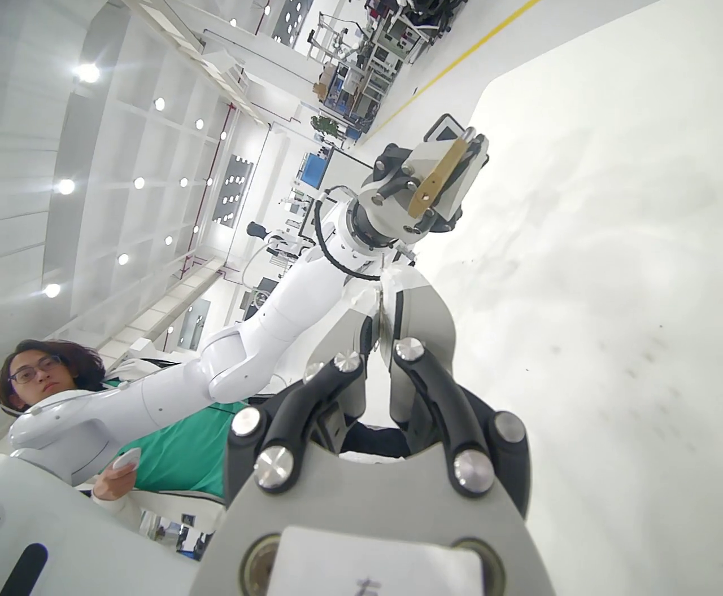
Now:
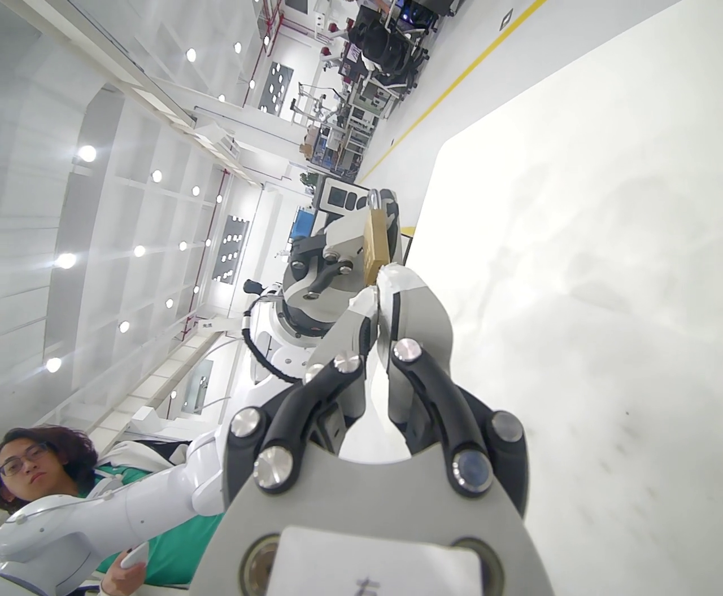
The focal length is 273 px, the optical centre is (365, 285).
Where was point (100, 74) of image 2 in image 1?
out of view
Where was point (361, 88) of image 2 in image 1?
[389, 25]
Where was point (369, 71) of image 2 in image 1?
[400, 6]
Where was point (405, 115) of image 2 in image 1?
[433, 62]
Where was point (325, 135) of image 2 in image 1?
[342, 76]
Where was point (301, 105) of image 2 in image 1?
[319, 38]
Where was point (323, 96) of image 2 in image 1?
[344, 30]
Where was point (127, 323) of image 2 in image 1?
[126, 255]
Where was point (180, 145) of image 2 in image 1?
[186, 72]
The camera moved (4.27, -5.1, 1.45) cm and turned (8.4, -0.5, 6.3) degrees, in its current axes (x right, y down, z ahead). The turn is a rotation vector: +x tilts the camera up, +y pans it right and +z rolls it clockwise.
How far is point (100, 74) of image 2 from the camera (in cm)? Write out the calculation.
Match in image 1: out of view, so can't triangulate
Depth by eye ≈ 357.4 cm
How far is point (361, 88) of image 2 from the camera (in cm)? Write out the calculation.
Match in image 1: (389, 25)
Lens distortion: too large to triangulate
Depth by eye ≈ 512.1 cm
